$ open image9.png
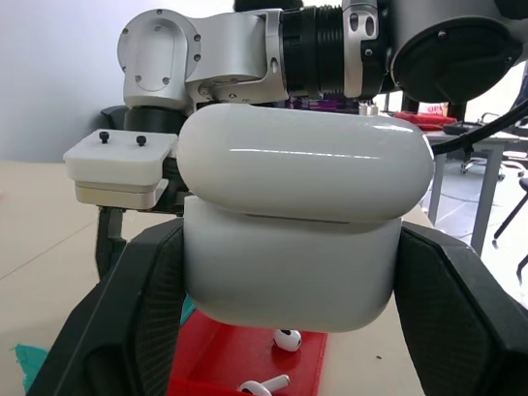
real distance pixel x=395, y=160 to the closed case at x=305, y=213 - 0.8 inches
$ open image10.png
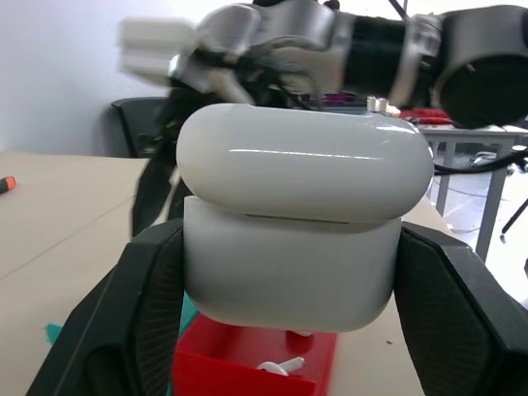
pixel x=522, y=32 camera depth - 8.9 inches
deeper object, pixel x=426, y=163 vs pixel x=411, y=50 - pixel x=411, y=50
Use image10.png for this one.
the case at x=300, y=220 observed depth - 3.3 inches
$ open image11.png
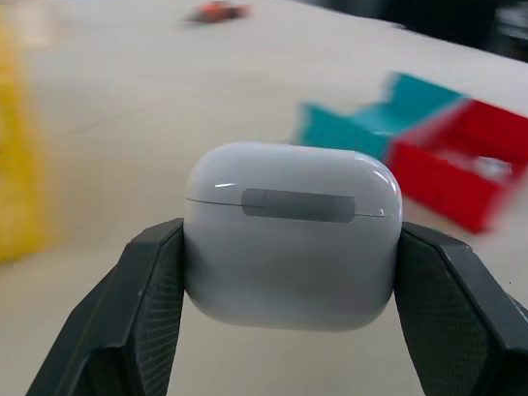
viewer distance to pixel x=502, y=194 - 8.8 inches
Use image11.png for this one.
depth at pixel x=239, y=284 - 3.4 inches
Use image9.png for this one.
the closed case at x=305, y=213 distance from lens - 3.1 inches
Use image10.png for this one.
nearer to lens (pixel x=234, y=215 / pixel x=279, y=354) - pixel x=234, y=215
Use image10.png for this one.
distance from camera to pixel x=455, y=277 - 2.7 inches
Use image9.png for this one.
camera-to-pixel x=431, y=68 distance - 8.5 inches
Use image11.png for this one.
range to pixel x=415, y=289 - 3.3 inches
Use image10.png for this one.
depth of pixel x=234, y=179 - 3.0 inches
